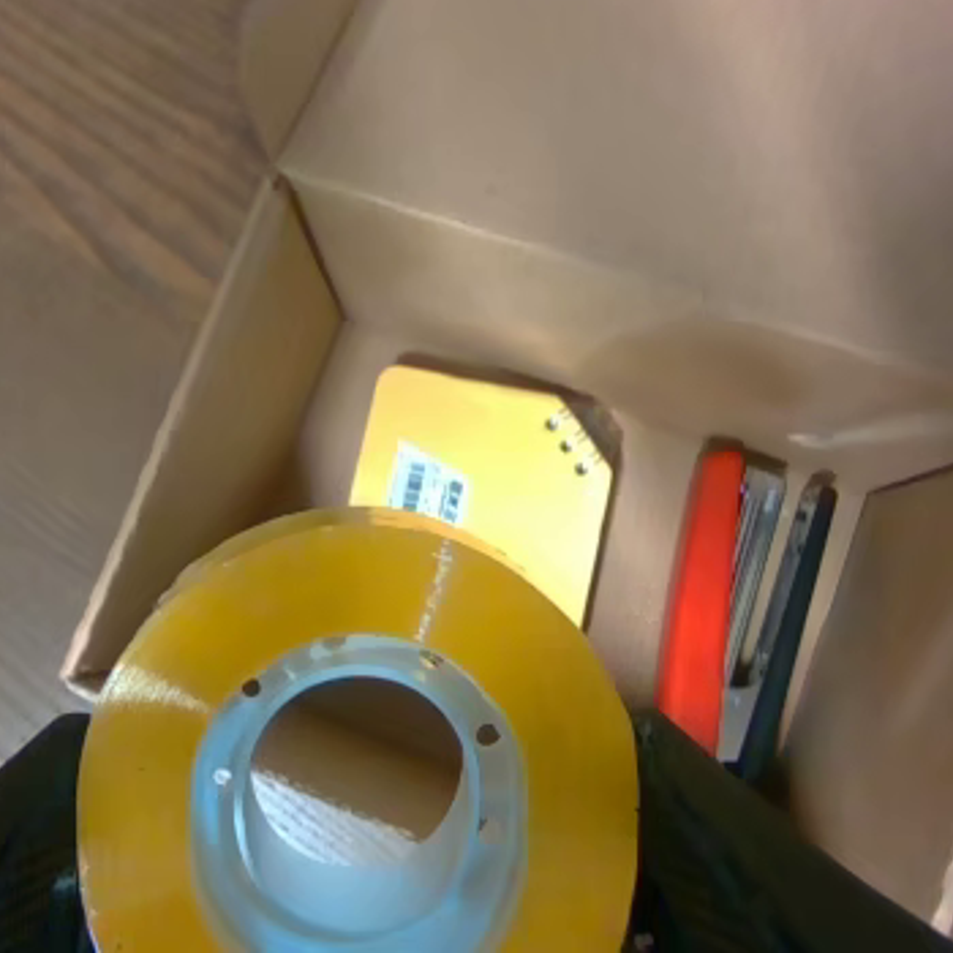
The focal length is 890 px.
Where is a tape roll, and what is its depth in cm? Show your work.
Position in the image: (344, 594)
Endpoints: (90, 731), (629, 728)
Size in the image = sqrt((629 - 90)^2 + (731 - 728)^2) = 539 px
Physical size ≈ 4.8 cm
Depth = focal length * physical size / size in the image = 890 * 4.8 / 539 = 7.9 cm
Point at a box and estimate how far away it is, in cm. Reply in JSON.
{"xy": [744, 202], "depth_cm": 20.8}
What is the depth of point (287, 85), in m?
0.22
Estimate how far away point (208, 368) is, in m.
0.22
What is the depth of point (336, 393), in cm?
30.8
